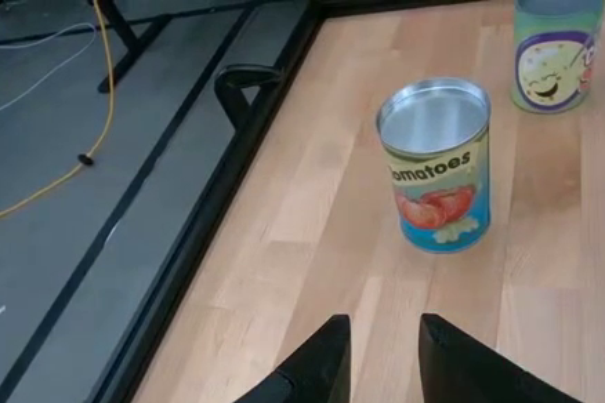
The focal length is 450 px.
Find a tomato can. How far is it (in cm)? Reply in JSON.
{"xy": [437, 166], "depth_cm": 25.7}
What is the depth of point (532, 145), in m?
0.365
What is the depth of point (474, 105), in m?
0.258
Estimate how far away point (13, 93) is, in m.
2.832
